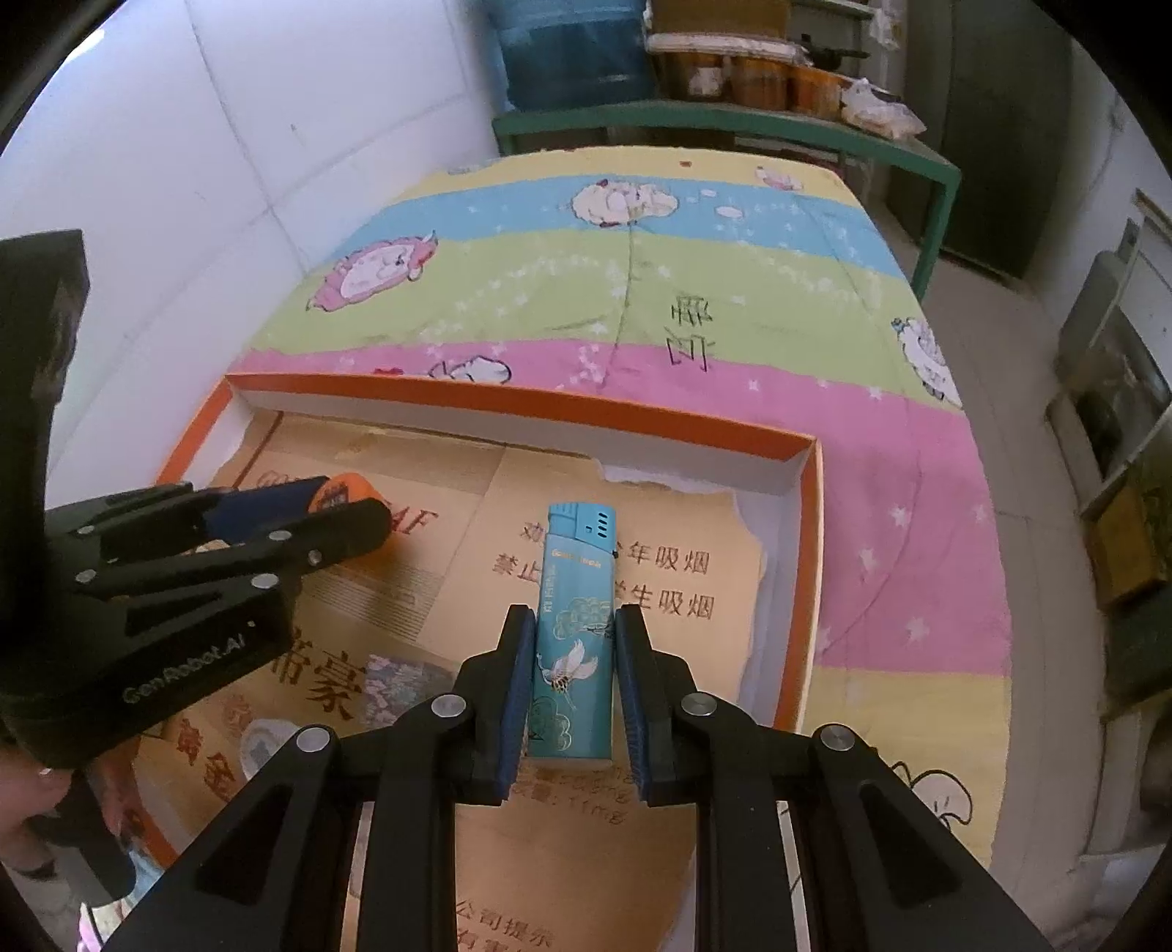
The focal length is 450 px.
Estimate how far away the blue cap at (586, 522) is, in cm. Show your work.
Real size ≈ 2.2 cm
Edge pixels: (548, 509), (614, 532)
Size in pixels = √((614 − 548)² + (532 − 509)²) = 70 px
Depth = focal length × real size / size in pixels = 450 × 2.2 / 70 = 14.1 cm
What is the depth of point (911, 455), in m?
0.156
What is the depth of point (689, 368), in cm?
19.2
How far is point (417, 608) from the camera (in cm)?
14.5
